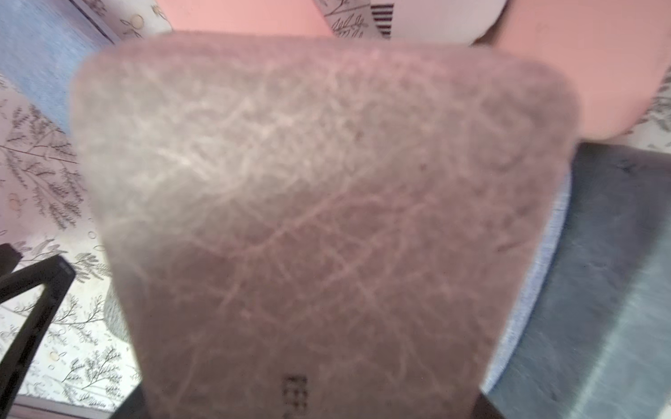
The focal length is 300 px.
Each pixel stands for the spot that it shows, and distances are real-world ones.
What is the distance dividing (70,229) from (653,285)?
12.15 inches

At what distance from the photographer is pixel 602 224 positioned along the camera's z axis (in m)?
0.148

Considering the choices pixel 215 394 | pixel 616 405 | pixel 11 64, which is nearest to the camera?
pixel 215 394

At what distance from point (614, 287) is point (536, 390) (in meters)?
0.063

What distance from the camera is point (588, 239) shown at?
15.3cm

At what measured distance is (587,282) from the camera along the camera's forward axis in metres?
0.153

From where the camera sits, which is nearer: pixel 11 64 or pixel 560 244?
pixel 11 64

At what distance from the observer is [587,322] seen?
0.503ft

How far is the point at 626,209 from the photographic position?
0.461 ft

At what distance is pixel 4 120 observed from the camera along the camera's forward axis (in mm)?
164

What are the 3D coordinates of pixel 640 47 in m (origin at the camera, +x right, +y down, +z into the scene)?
(0.125, -0.063, 0.135)

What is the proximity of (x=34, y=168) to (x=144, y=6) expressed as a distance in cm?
12.2

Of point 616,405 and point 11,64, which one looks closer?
point 11,64

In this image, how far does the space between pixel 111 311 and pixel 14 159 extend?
11.3cm

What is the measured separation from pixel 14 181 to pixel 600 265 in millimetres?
329

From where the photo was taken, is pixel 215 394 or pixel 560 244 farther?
pixel 560 244

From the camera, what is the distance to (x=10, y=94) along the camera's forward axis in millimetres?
161

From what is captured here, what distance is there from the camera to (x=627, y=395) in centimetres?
15.4

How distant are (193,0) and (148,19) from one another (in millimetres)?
60

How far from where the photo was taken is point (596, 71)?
0.140m

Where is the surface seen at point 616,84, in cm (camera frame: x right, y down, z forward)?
(12.0, -5.1, 14.1)

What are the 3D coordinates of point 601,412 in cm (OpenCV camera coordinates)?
(11.8, 8.4, 15.7)

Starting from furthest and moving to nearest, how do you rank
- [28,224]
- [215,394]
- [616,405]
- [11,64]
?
[28,224] > [616,405] > [11,64] > [215,394]
